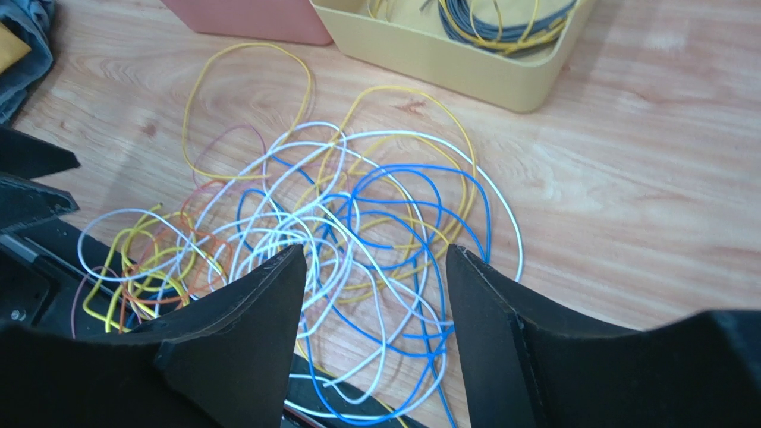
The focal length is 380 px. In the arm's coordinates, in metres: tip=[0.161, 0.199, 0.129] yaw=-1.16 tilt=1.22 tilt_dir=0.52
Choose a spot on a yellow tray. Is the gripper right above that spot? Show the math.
Yellow tray: at (402, 43)
Where the gripper would land: (426, 292)
Offset right in the picture ≈ -0.001 m
Offset up in the picture ≈ 0.165 m
Picture right, in the arm's axes = (cos(yaw), sin(yaw)) = (cos(-1.16), sin(-1.16)) = (0.399, -0.917)
Picture up, in the arm's axes = (-sin(yaw), cos(yaw)) = (0.917, 0.399)
Move = offset right × picture right + offset up × picture up = -0.001 × (0.399, -0.917) + 0.165 × (0.917, 0.399) = (0.151, 0.067) m
Target = tip + move = (0.161, 0.199) + (0.151, 0.067) = (0.312, 0.266) m
Distance to move = √(0.151² + 0.067²) = 0.165 m
Lined up (within 0.02 m)? 0.165 ≥ 0.02, so no
